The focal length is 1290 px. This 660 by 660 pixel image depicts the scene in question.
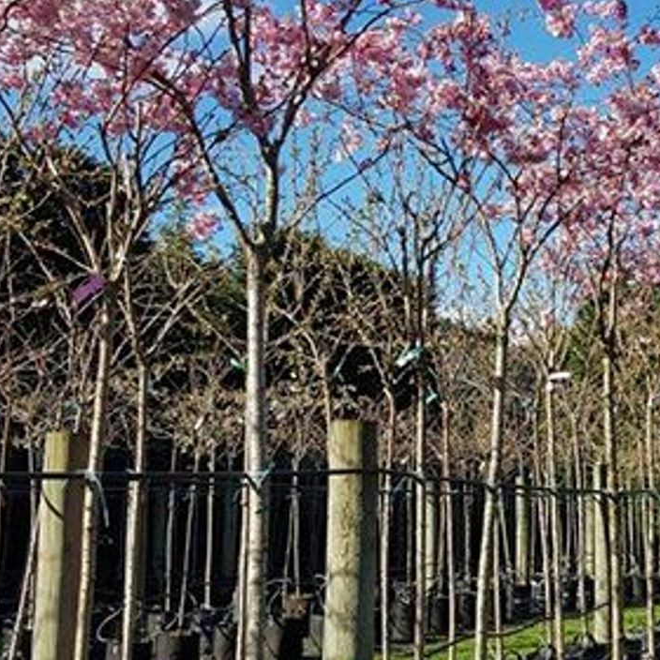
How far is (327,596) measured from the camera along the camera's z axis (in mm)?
3067

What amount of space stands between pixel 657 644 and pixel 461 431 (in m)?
4.63

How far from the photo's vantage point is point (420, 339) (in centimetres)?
373

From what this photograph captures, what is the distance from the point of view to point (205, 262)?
5834mm

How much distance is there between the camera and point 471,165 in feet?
13.9

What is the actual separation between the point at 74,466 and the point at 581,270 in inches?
134

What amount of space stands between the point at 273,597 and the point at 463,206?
7246 mm

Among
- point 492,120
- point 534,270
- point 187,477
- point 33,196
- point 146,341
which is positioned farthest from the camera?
point 146,341

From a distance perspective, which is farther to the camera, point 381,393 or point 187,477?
point 381,393

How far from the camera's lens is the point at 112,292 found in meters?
2.81

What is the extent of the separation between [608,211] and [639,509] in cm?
723

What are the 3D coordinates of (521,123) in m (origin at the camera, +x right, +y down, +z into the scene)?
(0.72, -0.78, 4.80)

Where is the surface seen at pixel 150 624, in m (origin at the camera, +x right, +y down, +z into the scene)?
(-1.18, 1.96, 8.78)

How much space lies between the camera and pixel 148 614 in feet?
30.0

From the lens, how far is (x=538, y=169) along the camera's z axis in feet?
15.2

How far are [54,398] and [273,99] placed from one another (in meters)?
4.48

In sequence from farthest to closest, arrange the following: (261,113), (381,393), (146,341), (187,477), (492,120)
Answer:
1. (381,393)
2. (146,341)
3. (492,120)
4. (261,113)
5. (187,477)

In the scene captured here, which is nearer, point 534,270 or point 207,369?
point 534,270

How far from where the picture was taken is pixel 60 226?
7.13 m

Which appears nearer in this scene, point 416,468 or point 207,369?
point 416,468

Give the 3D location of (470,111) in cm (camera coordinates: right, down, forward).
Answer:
(45, -71, 415)

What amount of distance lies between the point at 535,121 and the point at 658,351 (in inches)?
135

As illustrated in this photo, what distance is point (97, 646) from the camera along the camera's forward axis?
790 centimetres
